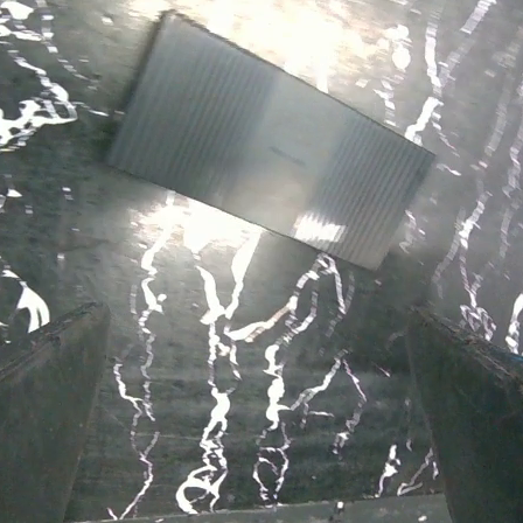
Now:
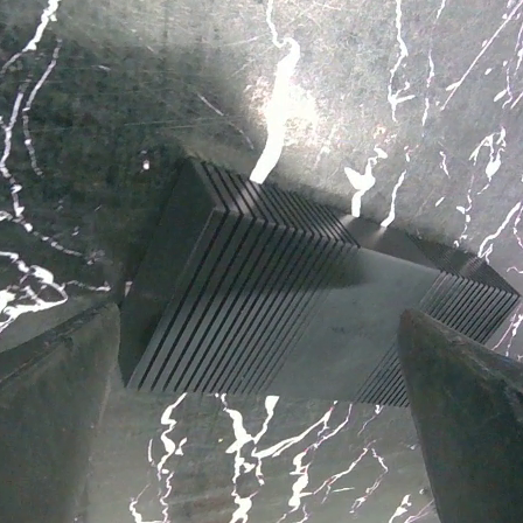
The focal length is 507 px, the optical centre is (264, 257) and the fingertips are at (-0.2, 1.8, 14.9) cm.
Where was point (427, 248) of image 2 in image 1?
[349, 109]
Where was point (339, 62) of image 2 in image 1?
out of view
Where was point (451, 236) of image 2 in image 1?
[378, 119]
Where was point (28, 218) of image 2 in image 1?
[55, 43]
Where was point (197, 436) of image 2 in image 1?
[174, 294]
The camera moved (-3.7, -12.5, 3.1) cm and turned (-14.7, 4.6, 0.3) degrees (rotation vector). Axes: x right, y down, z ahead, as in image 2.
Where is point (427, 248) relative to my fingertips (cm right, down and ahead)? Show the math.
In image 1: (349, 109)
Lens distortion: small
With the camera's turn undone = (349, 109) rotated by (14.7, -4.6, -0.3) degrees = (314, -45)
Shift in y = -45 − 248 = -293 px
Pixels from centre = -45 − 257 = -302 px
Depth = (focal length × move down − pixels from centre × move ahead) / shift = (507 × (-12.5) − (-302) × 3.1) / (-293) = (-6337.5 − (-936.2)) / (-293) = -5401.3 / (-293) = 18.4 cm
Right of the camera = (x − centre x) × depth / focal length = (427 − 264) × 18.4 / 507 = 5.9 cm
Down from the camera = (y − centre y) × depth / focal length = (248 − 257) × 18.4 / 507 = -0.3 cm
From the fingertips = (right, down, depth) − fingertips = (5.9, -0.3, 18.4) − (-0.2, 1.8, 14.9) = (6.1, -2.1, 3.5) cm
Would closing now pinch that exact spot? no
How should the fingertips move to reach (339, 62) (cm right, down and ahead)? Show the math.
In image 1: out of view, so can't triangulate
Depth ≈ 14.3 cm
Right of the camera = (x − centre x) × depth / focal length = (339 − 264) × 14.3 / 507 = 2.1 cm
Down from the camera = (y − centre y) × depth / focal length = (62 − 257) × 14.3 / 507 = -5.5 cm
From the fingertips = (right, down, depth) − fingertips = (2.1, -5.5, 14.3) − (-0.2, 1.8, 14.9) = (2.3, -7.3, -0.6) cm
Would closing now pinch that exact spot? no
